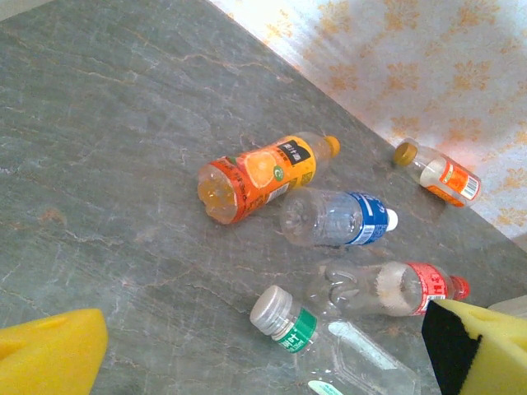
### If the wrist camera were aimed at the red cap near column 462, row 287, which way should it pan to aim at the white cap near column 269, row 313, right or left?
left

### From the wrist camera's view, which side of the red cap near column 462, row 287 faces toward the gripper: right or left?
left

